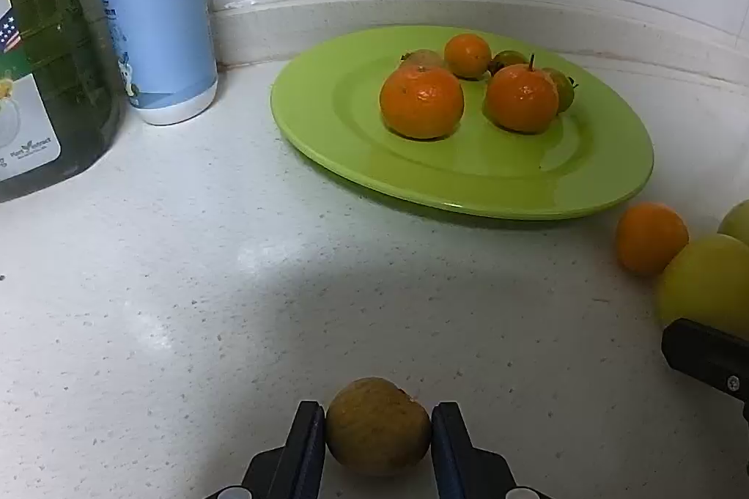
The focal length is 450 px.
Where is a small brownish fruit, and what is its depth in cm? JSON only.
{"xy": [377, 426], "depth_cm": 10.8}
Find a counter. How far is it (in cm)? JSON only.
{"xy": [163, 316], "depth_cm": 15.8}
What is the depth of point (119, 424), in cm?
13.1
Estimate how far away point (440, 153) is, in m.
0.215
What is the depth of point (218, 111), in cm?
25.2
